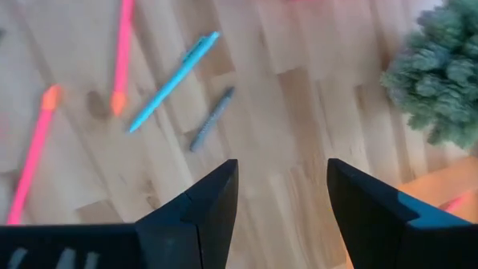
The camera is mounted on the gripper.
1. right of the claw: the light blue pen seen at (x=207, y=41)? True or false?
False.
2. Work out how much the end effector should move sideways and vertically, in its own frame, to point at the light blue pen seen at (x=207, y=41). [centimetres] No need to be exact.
Left by 7 cm and up by 4 cm.
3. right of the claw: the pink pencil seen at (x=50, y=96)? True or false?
False.
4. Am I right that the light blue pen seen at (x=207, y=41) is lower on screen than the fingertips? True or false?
False.
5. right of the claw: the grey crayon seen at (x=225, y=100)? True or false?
False.
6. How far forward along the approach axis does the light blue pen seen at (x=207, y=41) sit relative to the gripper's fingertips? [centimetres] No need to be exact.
Approx. 20 cm.
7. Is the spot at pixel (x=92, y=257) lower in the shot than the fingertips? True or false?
True.
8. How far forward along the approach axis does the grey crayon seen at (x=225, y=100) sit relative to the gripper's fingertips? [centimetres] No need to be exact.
Approx. 19 cm.
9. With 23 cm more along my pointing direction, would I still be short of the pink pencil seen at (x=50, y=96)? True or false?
False.
